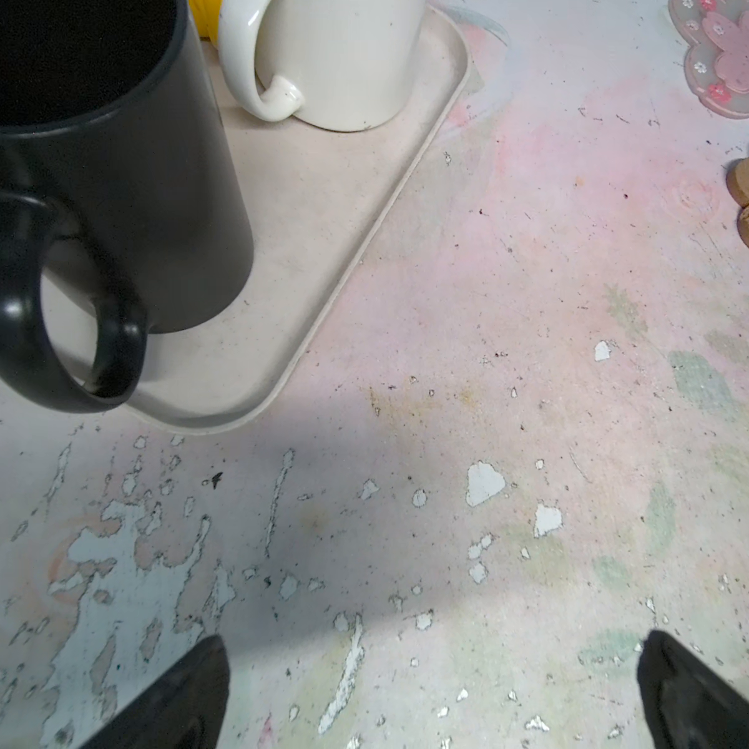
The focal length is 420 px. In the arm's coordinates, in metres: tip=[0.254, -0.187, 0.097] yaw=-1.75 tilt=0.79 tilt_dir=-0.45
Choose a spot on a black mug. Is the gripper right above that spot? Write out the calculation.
Black mug: pixel (107, 195)
Where the gripper would land: (381, 589)
Gap right in the image ~ -0.086 m
Gap up in the image ~ 0.102 m
Image right, in the arm's axes = (cos(yaw), sin(yaw)) = (cos(-1.75), sin(-1.75)) = (-0.178, -0.984)
Image up, in the arm's axes = (-sin(yaw), cos(yaw)) = (0.984, -0.178)
Move = gap right * image right + gap up * image up = -0.086 * (-0.178, -0.984) + 0.102 * (0.984, -0.178) = (0.116, 0.066) m
New position = tip + move = (0.254, -0.187) + (0.116, 0.066) = (0.370, -0.121) m
Length of the move = sqrt(0.116**2 + 0.066**2) = 0.133 m
Lined up (within 0.02 m)? 0.133 >= 0.02, so no
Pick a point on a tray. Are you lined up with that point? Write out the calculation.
Tray: pixel (315, 279)
Where the gripper would land: (381, 589)
Gap right in the image ~ -0.036 m
Gap up in the image ~ 0.131 m
Image right, in the arm's axes = (cos(yaw), sin(yaw)) = (cos(-1.75), sin(-1.75)) = (-0.178, -0.984)
Image up, in the arm's axes = (-sin(yaw), cos(yaw)) = (0.984, -0.178)
Move = gap right * image right + gap up * image up = -0.036 * (-0.178, -0.984) + 0.131 * (0.984, -0.178) = (0.135, 0.012) m
New position = tip + move = (0.254, -0.187) + (0.135, 0.012) = (0.389, -0.175) m
Length of the move = sqrt(0.135**2 + 0.012**2) = 0.136 m
Lined up (within 0.02 m)? 0.136 >= 0.02, so no
